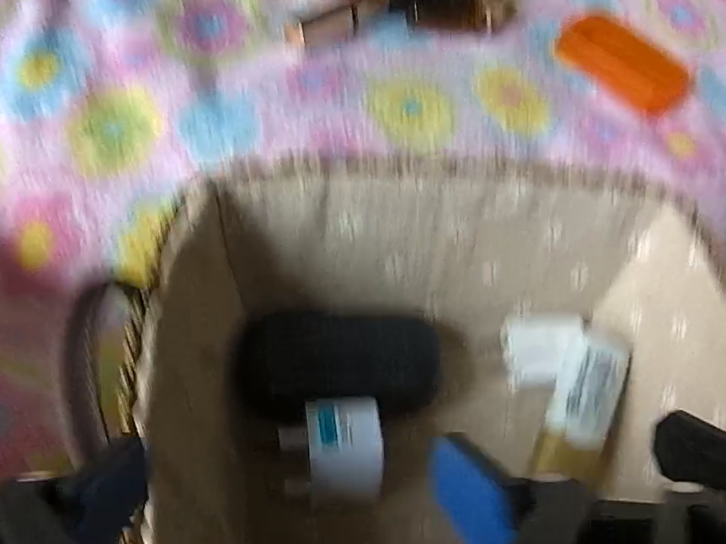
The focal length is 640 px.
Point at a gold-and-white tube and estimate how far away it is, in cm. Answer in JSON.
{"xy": [586, 399], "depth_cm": 25.6}
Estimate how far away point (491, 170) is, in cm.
25.3
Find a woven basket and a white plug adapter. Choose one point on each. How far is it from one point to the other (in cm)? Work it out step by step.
Woven basket: pixel (424, 170), depth ≈ 25.2 cm
White plug adapter: pixel (342, 443), depth ≈ 23.5 cm
Gap in the image plane ≈ 11.2 cm
Depth gap = 25.2 − 23.5 = 1.7 cm
Distance = √(gap in the image plane² + depth gap²) = √(11.2² + 1.7²) = 11.3 cm
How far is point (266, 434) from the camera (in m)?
0.270
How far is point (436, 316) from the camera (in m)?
0.295
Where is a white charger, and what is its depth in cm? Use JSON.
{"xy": [540, 343], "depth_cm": 28.8}
